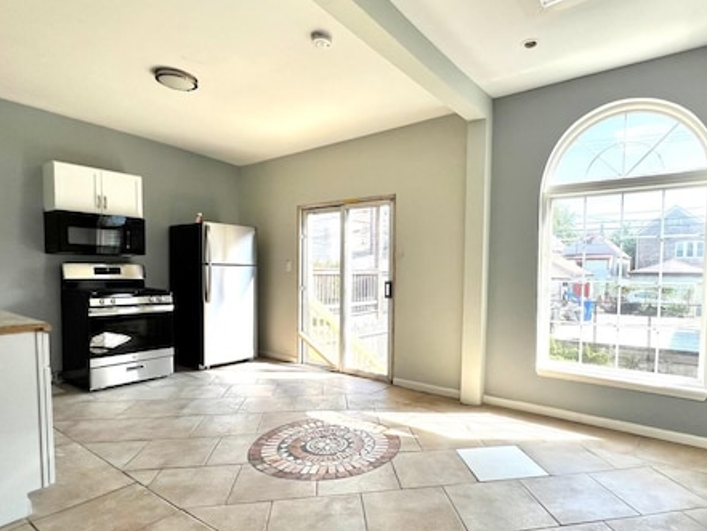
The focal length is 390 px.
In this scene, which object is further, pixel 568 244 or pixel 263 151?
pixel 263 151

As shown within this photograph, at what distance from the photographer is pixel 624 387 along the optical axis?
268 centimetres

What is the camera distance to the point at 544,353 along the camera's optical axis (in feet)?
10.4

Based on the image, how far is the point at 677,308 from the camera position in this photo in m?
2.54

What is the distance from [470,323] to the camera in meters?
3.46

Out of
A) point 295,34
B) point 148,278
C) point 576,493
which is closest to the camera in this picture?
point 576,493

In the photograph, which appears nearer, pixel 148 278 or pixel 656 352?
pixel 656 352

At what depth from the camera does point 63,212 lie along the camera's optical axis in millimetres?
4265

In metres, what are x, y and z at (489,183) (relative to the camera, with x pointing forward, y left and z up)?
(3.47, -1.27, 0.73)

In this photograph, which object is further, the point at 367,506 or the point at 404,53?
the point at 404,53

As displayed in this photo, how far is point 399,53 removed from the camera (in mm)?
2534

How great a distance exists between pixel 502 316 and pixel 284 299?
3.04 meters

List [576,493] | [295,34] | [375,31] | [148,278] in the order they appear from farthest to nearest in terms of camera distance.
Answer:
[148,278], [295,34], [375,31], [576,493]

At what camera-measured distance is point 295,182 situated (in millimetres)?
5308

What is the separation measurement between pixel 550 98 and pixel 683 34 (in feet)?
3.07

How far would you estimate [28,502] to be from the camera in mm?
2047

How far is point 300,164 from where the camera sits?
208 inches

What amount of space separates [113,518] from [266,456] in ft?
2.71

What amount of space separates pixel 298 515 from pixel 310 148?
13.8 feet

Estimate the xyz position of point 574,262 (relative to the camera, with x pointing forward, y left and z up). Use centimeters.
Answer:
(304, -186, 2)

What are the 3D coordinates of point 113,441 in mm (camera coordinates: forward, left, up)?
(2864, 1603, -1225)

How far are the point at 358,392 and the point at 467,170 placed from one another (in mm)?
2411

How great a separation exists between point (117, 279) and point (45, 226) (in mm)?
771
